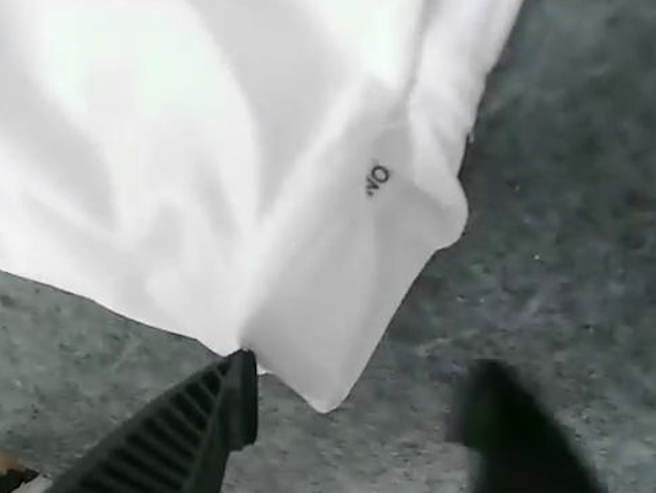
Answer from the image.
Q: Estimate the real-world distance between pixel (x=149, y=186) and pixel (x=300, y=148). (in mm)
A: 39 mm
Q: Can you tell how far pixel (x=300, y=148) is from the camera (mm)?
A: 119 mm
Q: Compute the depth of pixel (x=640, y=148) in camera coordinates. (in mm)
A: 118 mm
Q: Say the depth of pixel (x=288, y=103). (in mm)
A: 116 mm
